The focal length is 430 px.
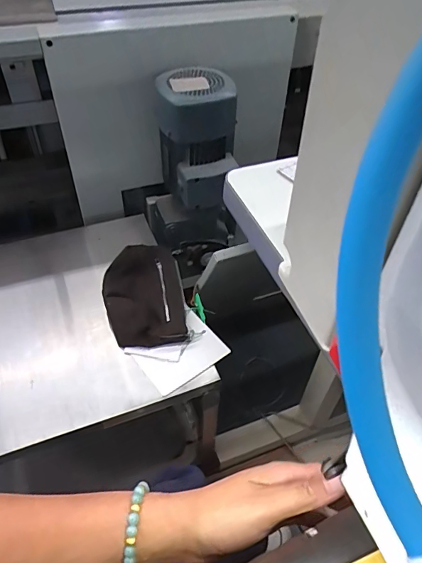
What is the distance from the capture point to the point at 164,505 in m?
0.295

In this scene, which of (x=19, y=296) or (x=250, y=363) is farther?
(x=250, y=363)

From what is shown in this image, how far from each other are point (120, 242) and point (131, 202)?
0.559 ft

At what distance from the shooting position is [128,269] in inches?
31.00

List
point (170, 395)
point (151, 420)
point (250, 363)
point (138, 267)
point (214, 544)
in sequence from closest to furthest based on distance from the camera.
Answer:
point (214, 544) < point (170, 395) < point (138, 267) < point (151, 420) < point (250, 363)

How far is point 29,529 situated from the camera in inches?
11.30

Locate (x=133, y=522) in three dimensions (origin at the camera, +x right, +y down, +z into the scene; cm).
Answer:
(-5.2, 16.1, 28.5)

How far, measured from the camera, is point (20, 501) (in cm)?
30.2

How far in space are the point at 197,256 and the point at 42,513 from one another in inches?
30.92

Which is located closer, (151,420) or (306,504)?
(306,504)

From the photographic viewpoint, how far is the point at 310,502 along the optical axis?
27.9 cm

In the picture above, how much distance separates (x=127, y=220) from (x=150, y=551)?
0.747 metres

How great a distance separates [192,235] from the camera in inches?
39.26

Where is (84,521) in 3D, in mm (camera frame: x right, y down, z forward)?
(-86, 162, 289)

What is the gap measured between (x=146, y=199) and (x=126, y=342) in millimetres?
463

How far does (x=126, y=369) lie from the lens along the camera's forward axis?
0.705 metres

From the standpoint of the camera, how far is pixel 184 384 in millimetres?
685

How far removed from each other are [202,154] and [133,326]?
352 millimetres

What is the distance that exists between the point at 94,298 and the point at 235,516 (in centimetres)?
56.4

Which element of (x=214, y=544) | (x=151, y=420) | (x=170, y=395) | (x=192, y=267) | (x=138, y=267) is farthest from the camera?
(x=192, y=267)

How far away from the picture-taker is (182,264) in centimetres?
104.1

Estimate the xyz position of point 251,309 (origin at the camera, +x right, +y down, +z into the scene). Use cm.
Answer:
(11.4, 7.9, 119.4)
